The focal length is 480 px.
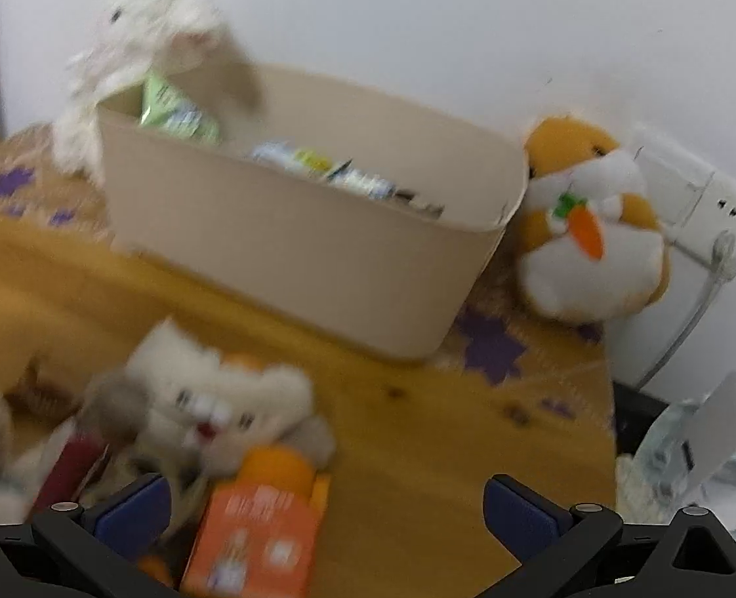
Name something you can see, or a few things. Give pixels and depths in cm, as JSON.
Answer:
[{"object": "orange packet", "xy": [257, 534], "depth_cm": 18.0}, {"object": "orange hamster plush", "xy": [594, 226], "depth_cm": 34.8}, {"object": "plush toy", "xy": [218, 409], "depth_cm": 22.1}]

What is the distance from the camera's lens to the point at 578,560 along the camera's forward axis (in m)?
0.064

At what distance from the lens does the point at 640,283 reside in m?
0.350

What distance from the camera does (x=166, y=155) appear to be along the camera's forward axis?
0.907 ft

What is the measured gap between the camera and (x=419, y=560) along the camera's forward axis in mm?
222

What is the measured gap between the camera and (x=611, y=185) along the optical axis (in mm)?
344

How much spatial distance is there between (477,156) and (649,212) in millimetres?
155

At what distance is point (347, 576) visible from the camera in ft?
0.679

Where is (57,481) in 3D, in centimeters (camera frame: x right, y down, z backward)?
(-13.0, 7.4, -16.2)

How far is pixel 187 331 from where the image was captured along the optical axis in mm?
306

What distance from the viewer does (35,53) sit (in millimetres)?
472

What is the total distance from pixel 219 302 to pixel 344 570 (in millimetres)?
202

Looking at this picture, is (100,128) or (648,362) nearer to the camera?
(100,128)

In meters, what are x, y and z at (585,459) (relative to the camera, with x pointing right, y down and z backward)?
(0.152, 0.107, -0.299)

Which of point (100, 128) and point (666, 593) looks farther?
point (100, 128)

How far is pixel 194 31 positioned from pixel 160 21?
0.123 ft

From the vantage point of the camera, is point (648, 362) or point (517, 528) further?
point (648, 362)

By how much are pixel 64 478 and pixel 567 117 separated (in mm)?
458
